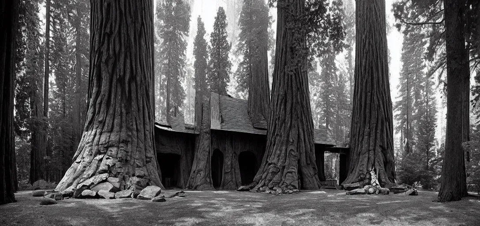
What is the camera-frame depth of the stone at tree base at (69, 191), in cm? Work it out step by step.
Opposite edges: (62, 195), (75, 187)
Real size across the view: about 37.0 cm
Size in pixels = sqrt((75 - 62)^2 + (195 - 187)^2) = 15 px
Focal length: about 350 px
Distance from the camera = focal length * real size / size in pixels = 350 * 37.0 / 15 = 863.3 cm
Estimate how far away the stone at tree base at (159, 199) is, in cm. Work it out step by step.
Opposite edges: (151, 200), (165, 198)
Real size across the view: about 34.8 cm
Size in pixels = sqrt((165 - 151)^2 + (200 - 198)^2) = 14 px
Distance from the camera = focal length * real size / size in pixels = 350 * 34.8 / 14 = 870.0 cm
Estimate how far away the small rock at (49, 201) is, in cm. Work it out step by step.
Opposite edges: (40, 203), (57, 202)
Real size across the view: about 35.8 cm
Size in pixels = sqrt((57 - 40)^2 + (203 - 202)^2) = 17 px
Distance from the camera = focal length * real size / size in pixels = 350 * 35.8 / 17 = 737.1 cm
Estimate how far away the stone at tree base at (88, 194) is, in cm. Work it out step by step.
Opposite edges: (80, 193), (96, 193)
Real size across the view: about 37.9 cm
Size in pixels = 96 - 80 = 16 px
Distance from the camera = focal length * real size / size in pixels = 350 * 37.9 / 16 = 829.1 cm
